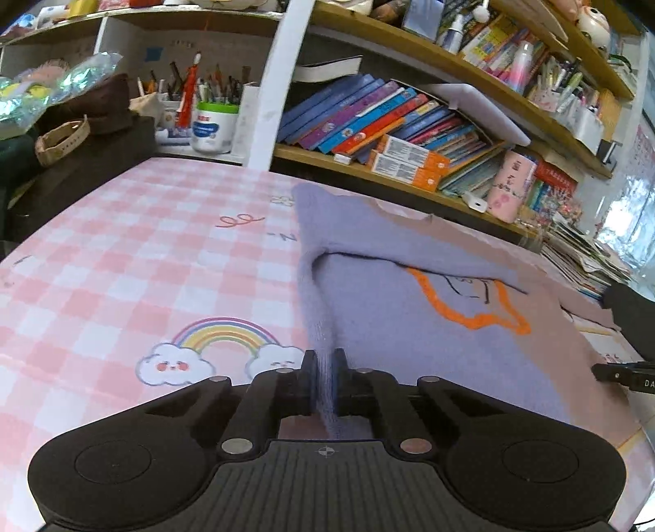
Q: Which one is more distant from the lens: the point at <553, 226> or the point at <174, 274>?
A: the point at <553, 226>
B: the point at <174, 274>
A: A
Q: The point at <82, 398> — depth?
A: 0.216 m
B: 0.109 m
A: B
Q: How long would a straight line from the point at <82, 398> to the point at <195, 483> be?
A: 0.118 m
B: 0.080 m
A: A
